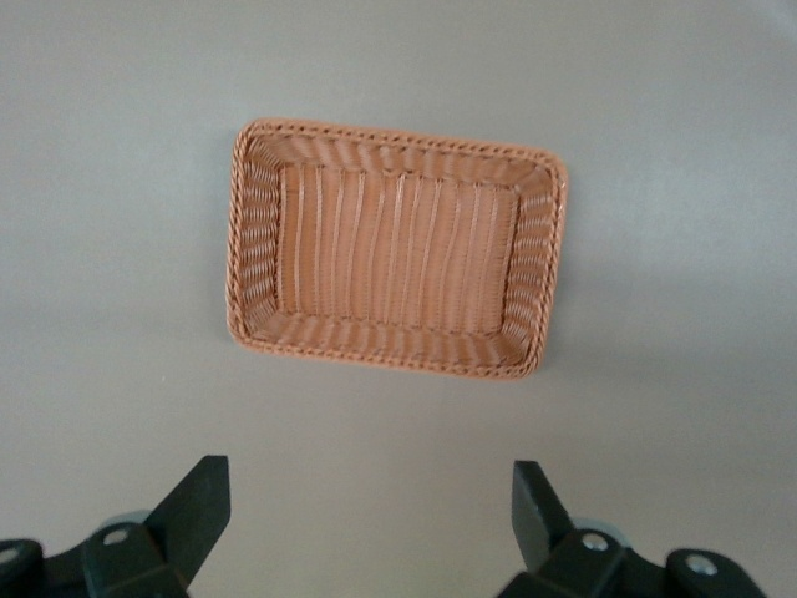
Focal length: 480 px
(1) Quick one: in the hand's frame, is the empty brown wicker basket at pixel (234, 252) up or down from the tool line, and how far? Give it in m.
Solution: up by 0.087 metres
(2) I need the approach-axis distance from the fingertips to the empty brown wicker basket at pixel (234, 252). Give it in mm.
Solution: roughly 356 millimetres
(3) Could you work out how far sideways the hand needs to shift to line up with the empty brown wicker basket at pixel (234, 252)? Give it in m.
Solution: left by 0.168 metres
